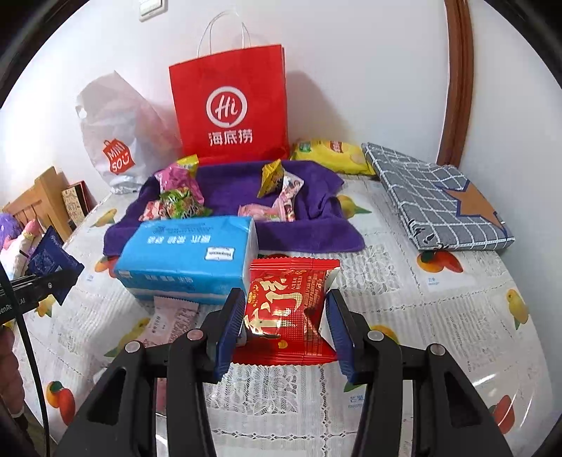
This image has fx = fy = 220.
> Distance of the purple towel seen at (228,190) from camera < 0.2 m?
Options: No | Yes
No
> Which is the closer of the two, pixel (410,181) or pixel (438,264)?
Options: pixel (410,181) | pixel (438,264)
pixel (438,264)
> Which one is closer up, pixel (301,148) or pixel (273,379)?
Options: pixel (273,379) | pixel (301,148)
pixel (273,379)
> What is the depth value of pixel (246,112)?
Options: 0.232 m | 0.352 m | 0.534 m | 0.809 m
0.352 m
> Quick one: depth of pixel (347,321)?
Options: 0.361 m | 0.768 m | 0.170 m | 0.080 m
0.080 m
